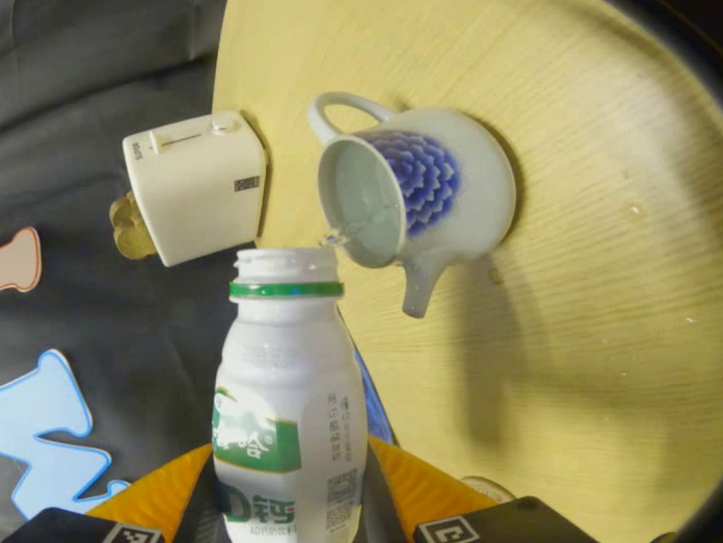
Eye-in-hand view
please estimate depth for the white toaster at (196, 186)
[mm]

331 mm.

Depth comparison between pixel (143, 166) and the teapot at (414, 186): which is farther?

Pixel (143, 166).

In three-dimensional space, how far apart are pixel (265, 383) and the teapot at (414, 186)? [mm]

88 mm.

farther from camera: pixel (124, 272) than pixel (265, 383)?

Yep.

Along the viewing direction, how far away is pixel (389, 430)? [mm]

343 mm.

